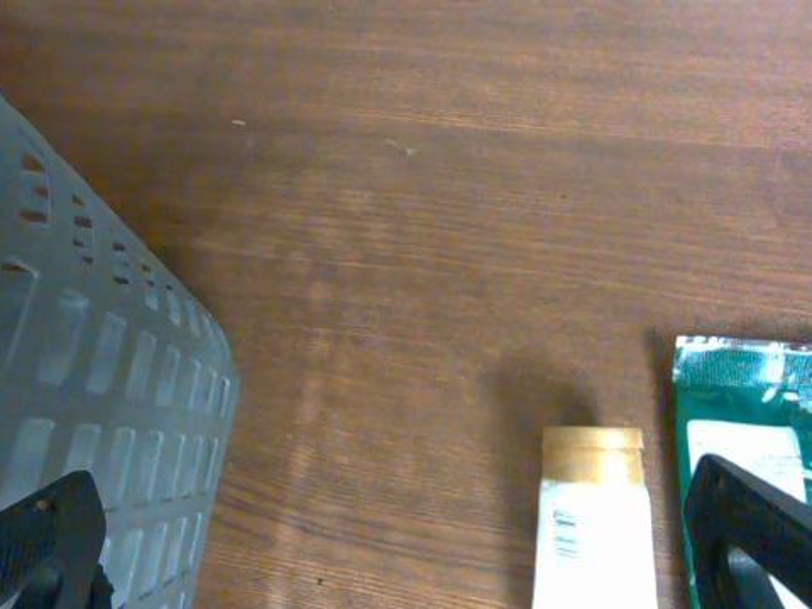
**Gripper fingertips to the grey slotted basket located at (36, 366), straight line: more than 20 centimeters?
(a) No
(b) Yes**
a

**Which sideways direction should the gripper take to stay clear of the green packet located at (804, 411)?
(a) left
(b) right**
a

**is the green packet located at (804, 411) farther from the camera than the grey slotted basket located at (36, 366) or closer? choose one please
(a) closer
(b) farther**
b

